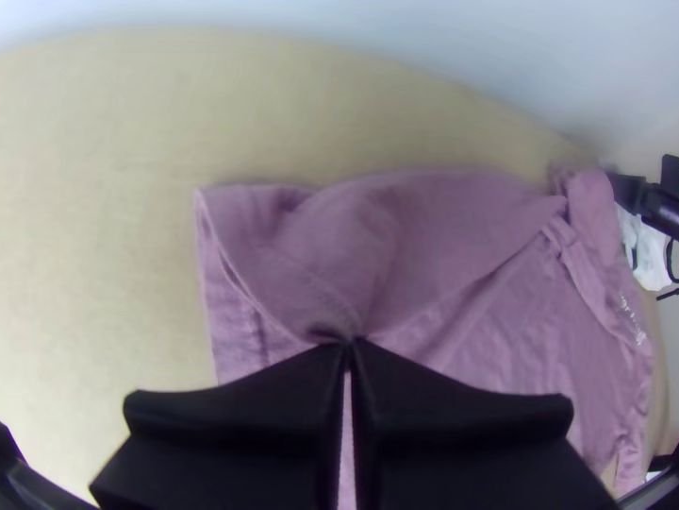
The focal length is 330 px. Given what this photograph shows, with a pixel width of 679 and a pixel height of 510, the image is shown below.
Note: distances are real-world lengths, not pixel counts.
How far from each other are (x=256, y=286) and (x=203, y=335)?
0.033 metres

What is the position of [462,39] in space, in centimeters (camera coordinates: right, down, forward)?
(17.0, -30.4, 36.0)

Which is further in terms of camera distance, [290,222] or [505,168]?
[505,168]

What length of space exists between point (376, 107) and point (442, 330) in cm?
17.0

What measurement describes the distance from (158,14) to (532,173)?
0.455m

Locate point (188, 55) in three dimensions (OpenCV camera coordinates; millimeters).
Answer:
(-106, -140, 179)

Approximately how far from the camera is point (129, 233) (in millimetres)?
130

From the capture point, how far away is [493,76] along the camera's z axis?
1.424 feet

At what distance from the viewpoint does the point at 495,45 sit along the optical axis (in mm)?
370

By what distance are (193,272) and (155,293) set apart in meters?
0.021

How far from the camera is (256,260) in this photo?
0.148 meters

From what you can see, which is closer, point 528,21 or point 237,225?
point 237,225

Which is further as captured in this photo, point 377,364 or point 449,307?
point 449,307

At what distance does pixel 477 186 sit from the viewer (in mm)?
250

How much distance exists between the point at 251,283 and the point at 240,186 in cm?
5.3

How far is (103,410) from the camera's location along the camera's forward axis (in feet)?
0.325

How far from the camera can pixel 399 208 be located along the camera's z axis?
0.201 metres

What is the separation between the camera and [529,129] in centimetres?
37.0

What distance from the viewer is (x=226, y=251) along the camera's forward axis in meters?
0.143

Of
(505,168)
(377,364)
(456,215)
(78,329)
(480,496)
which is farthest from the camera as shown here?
(505,168)

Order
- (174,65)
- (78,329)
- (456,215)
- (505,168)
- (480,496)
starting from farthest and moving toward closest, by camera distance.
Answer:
(505,168), (456,215), (174,65), (78,329), (480,496)

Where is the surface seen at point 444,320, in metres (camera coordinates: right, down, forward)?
(0.066, 0.041, 0.195)

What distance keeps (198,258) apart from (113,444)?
0.313 feet
